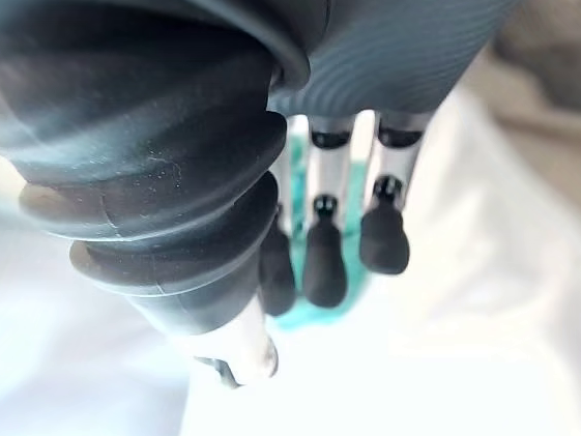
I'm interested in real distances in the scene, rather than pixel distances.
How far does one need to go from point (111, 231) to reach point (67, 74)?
0.025m

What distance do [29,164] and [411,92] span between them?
8.6cm

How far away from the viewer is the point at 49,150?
4.2 cm

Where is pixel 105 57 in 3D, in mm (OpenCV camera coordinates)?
(-23, -20, 39)

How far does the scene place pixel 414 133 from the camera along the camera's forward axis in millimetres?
112

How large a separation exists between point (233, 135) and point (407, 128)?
0.075 m

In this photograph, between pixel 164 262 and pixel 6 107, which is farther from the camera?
pixel 164 262

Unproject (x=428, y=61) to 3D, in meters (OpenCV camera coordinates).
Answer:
(0.032, -0.036, 0.074)

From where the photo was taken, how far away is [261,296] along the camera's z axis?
0.103 m

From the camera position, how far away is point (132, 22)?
1.54 inches

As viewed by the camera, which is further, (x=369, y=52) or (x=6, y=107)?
(x=369, y=52)

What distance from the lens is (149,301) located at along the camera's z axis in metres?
0.068

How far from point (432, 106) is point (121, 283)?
0.313 feet

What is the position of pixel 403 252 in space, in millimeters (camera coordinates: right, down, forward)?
(44, 13, 123)

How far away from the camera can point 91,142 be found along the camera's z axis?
0.042m

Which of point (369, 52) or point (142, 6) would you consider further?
point (369, 52)

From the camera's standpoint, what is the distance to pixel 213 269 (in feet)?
0.209

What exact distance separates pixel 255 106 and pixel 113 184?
0.028 m

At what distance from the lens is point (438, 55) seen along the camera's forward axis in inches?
2.84

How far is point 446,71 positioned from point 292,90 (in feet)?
0.128

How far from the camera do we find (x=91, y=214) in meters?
0.050
